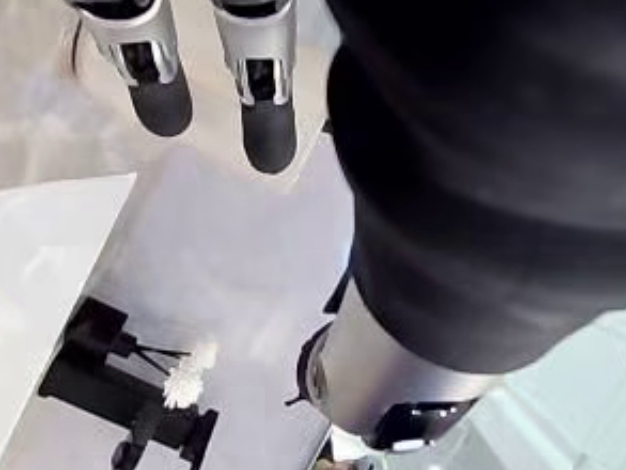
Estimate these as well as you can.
Operator: How far does the spot at (548, 186) lie from the point of view of this shot? No need to be exact.
Robot: roughly 2 in
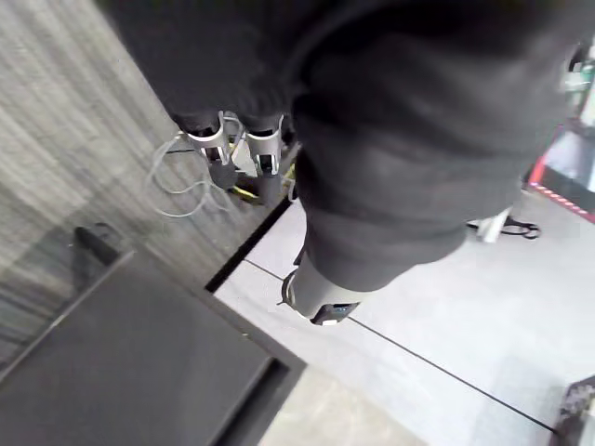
Operator: How far does the spot at (320, 377) lie from the point of view of this shot? No need to be exact.
Robot: roughly 11 in
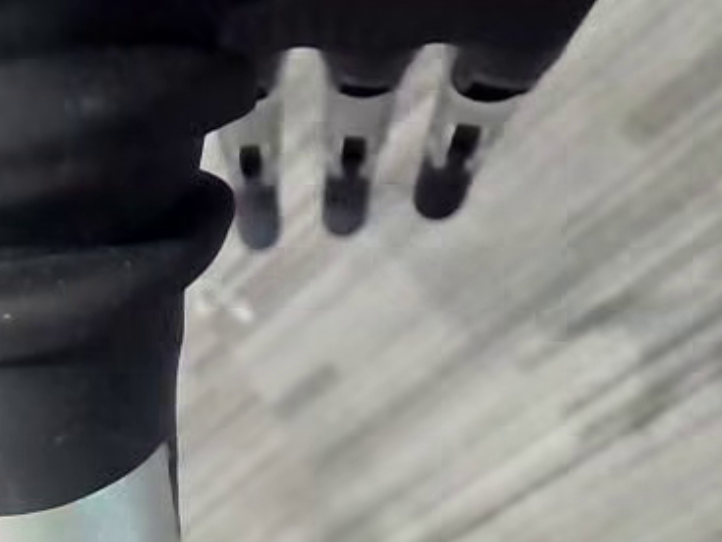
Operator: How far does the spot at (538, 440) lie from the point of view of this shot? No need to be exact.
Robot: roughly 20 in
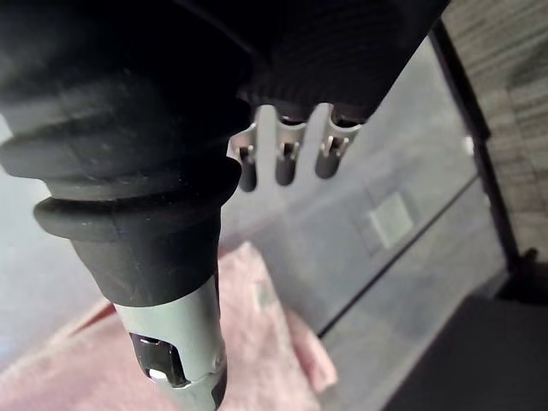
Operator: How far does the spot at (390, 366) lie from the point of view of this shot? No need to be exact.
Robot: roughly 18 in
